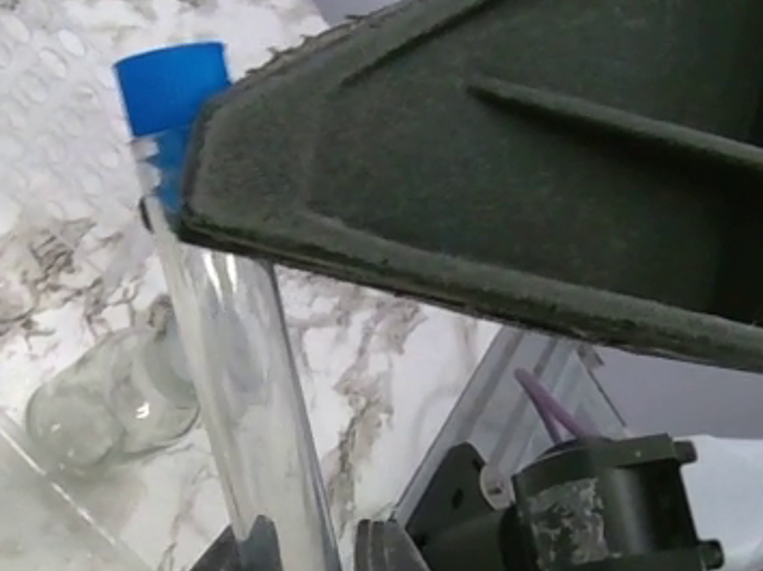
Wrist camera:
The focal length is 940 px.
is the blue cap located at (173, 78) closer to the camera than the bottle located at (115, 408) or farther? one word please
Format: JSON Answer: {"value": "closer"}
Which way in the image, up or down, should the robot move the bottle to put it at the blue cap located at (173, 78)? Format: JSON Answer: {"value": "up"}
